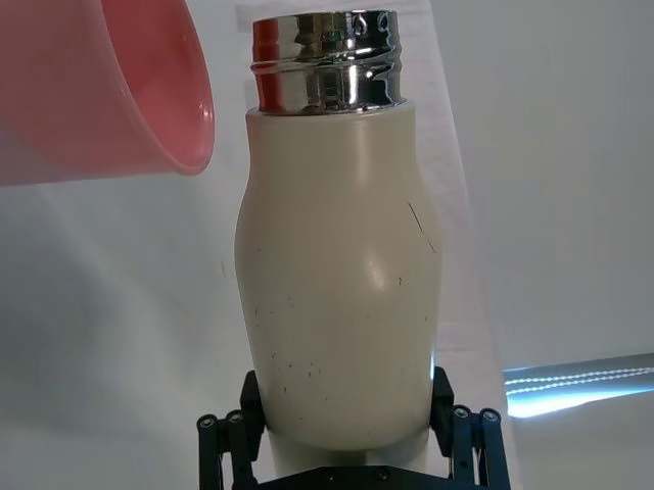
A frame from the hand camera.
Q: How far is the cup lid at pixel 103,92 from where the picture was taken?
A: 8.6cm
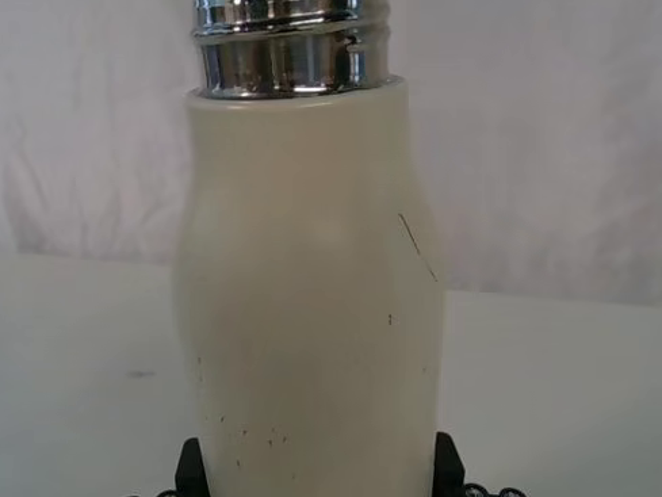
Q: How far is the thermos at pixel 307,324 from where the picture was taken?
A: 11.1cm
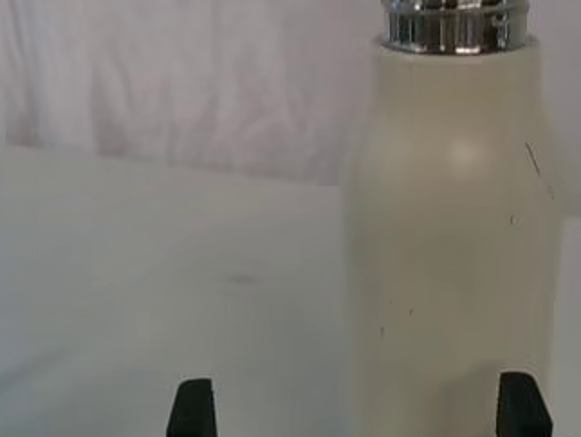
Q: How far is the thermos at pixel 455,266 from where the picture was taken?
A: 19.9cm
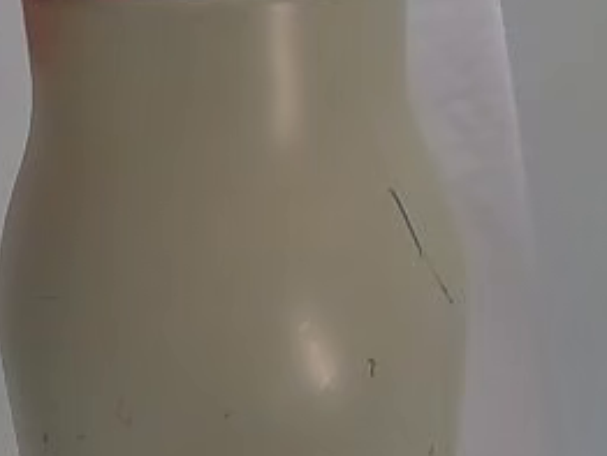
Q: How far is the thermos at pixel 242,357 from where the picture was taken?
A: 10.8cm
